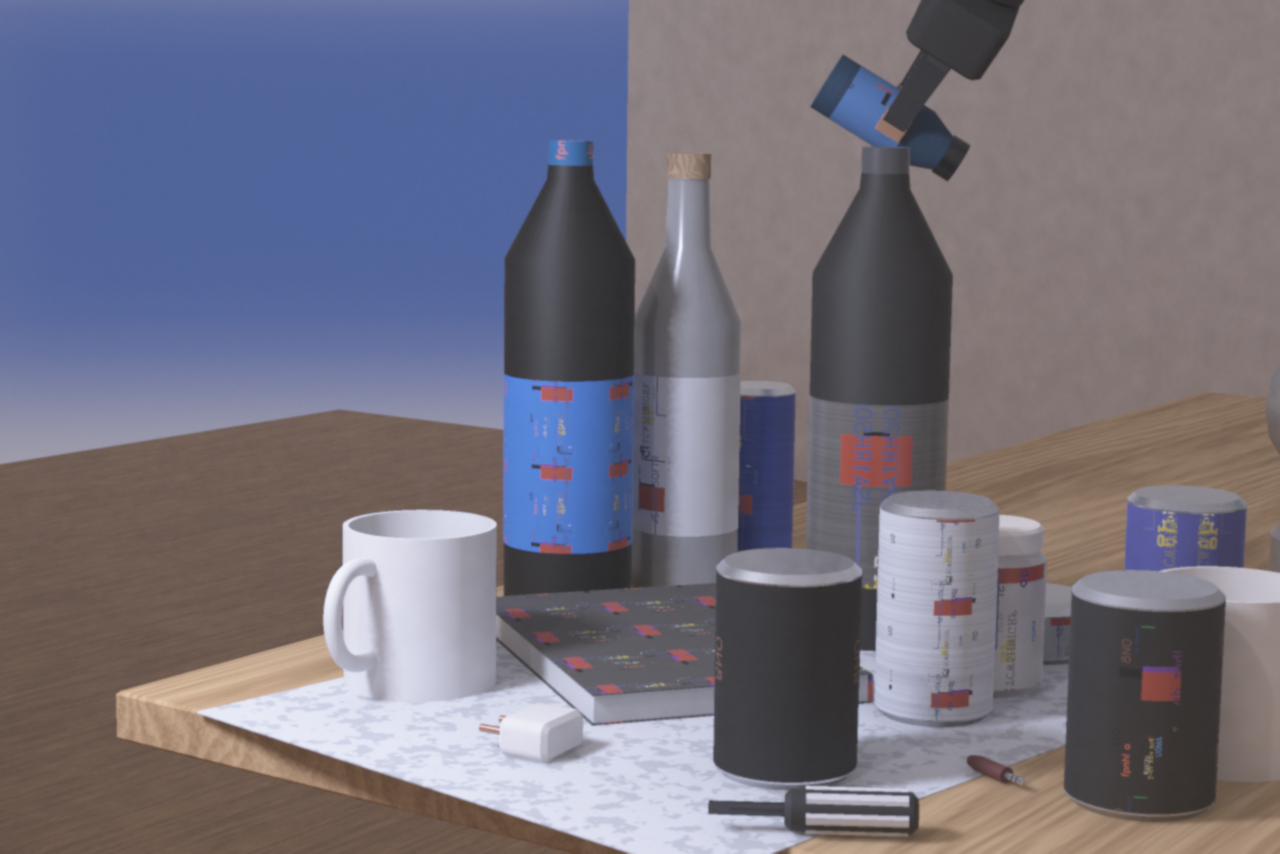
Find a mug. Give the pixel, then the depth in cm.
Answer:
[415, 606], 129.4 cm

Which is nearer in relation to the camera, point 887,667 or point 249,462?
point 887,667

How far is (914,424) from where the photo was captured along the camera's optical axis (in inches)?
55.63

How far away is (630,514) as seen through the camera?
5.091 ft

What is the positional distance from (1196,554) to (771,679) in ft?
0.931

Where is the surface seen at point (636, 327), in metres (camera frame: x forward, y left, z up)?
(1.582, 0.002, 0.069)

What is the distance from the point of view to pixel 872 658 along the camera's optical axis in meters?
1.413

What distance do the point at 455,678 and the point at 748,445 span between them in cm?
40.4

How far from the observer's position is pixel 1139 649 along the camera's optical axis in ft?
3.588

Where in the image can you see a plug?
[538,732]

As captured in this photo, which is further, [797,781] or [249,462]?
[249,462]

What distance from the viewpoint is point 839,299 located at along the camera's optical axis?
140.9cm

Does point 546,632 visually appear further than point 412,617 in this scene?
Yes

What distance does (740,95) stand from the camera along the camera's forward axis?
648.4 cm

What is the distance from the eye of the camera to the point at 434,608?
1296mm

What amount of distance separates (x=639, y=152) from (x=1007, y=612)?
563.4cm

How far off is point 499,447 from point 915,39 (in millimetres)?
5487

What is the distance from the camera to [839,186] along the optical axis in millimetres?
6197

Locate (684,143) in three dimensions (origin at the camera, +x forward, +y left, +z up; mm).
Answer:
(6697, -130, 828)
